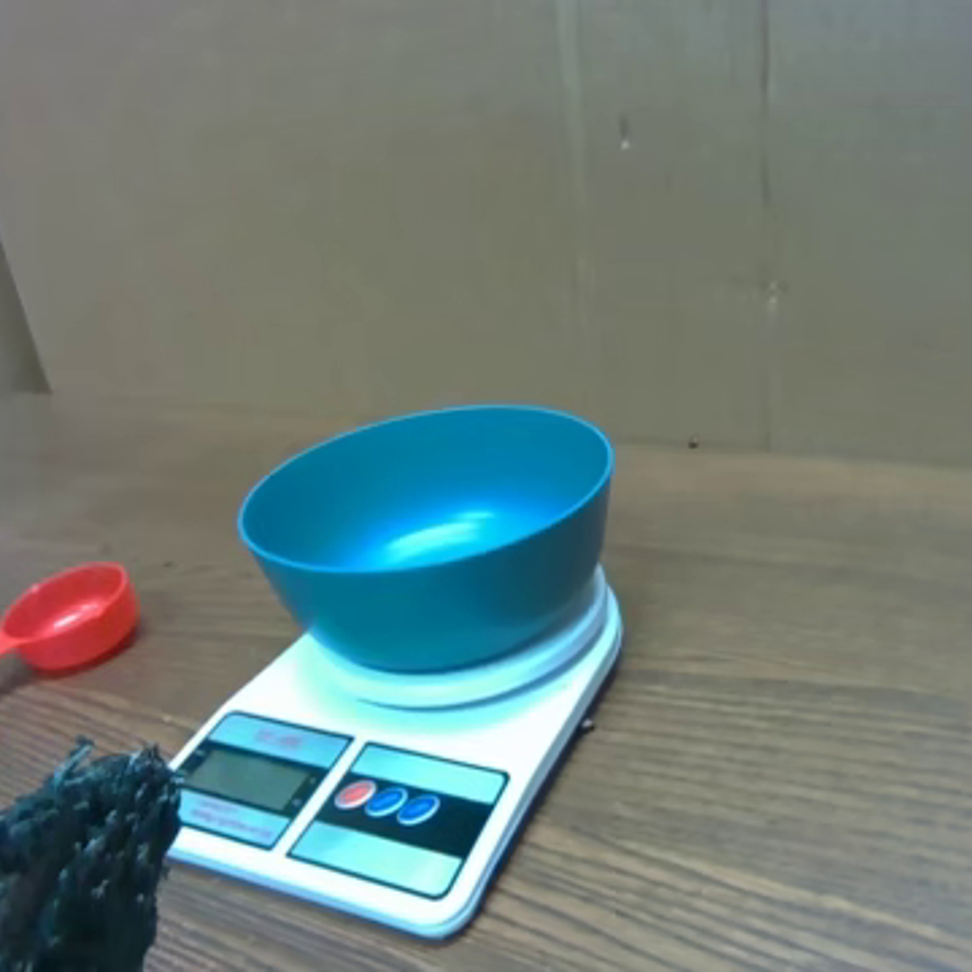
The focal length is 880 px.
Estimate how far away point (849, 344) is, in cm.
59.7
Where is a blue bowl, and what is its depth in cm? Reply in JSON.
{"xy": [419, 527], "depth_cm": 47.0}
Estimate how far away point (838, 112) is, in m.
0.541
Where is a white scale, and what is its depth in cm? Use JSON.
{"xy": [360, 770], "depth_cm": 34.8}
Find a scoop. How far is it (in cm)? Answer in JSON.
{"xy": [66, 625], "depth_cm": 45.7}
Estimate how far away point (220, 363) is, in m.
0.848
